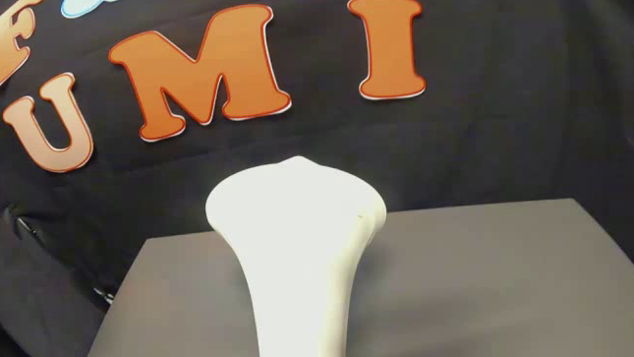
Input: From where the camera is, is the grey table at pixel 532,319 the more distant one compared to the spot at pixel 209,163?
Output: No.
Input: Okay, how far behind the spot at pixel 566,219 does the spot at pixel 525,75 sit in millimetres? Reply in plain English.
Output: Roughly 493 millimetres.
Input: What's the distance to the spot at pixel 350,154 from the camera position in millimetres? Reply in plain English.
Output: It's roughly 876 millimetres from the lens.
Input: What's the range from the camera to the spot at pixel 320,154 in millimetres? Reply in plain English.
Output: Depth: 862 millimetres.
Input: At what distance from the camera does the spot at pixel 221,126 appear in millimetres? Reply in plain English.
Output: 776 millimetres, roughly.
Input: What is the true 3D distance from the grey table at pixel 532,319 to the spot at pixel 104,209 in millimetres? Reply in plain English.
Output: Approximately 1026 millimetres.
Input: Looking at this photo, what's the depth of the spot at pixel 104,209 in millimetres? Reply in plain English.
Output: Close to 819 millimetres.
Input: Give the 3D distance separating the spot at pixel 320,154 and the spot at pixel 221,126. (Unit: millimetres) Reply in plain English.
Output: Roughly 268 millimetres.
